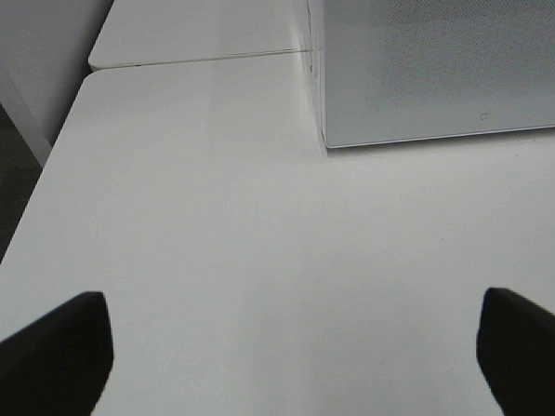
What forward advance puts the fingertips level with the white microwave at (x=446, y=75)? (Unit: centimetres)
Roughly 36.0 centimeters
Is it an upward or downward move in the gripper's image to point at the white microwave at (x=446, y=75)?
Up
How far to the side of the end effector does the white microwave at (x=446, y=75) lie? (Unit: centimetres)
Right by 15.2 centimeters
